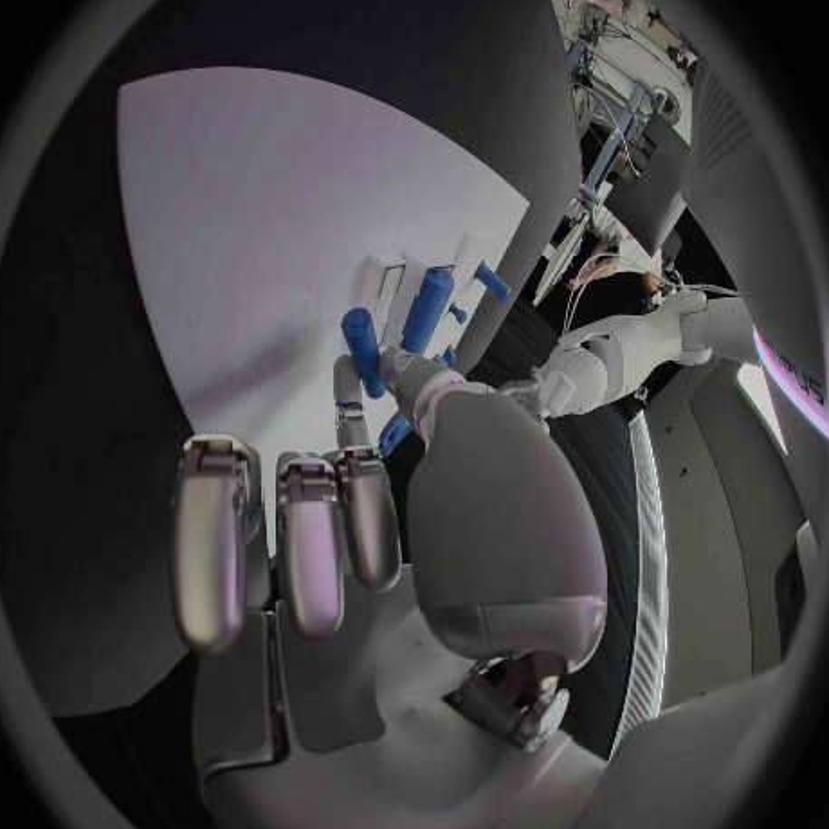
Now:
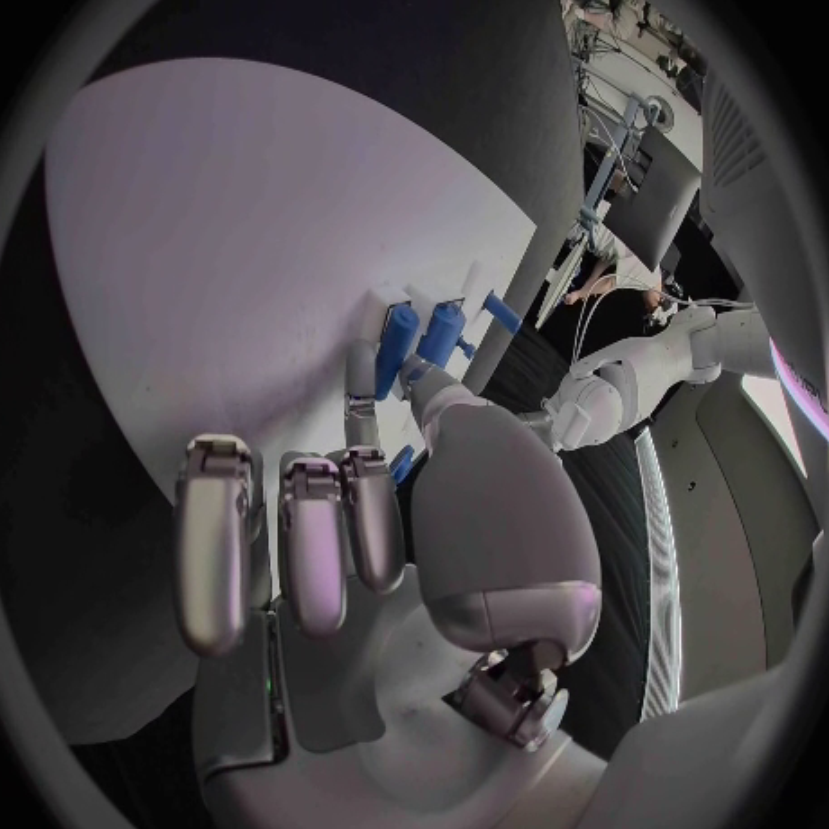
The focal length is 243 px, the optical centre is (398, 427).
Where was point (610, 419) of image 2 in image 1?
[594, 388]
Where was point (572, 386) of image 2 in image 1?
[560, 356]
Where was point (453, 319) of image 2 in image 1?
[443, 283]
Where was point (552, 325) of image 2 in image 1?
[550, 303]
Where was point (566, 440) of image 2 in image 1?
[551, 406]
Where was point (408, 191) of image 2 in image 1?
[404, 172]
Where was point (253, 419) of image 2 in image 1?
[269, 360]
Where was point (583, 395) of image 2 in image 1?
[569, 365]
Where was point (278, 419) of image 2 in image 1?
[290, 363]
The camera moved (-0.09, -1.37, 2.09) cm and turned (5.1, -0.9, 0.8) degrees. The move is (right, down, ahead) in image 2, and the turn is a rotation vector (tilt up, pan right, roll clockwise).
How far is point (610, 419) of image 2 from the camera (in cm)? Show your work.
Match in image 1: (594, 388)
Lens distortion: too large to triangulate
Estimated depth: about 27.6 cm
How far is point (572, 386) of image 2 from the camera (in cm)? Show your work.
Match in image 1: (560, 356)
Lens distortion: too large to triangulate
Estimated depth: about 32.5 cm
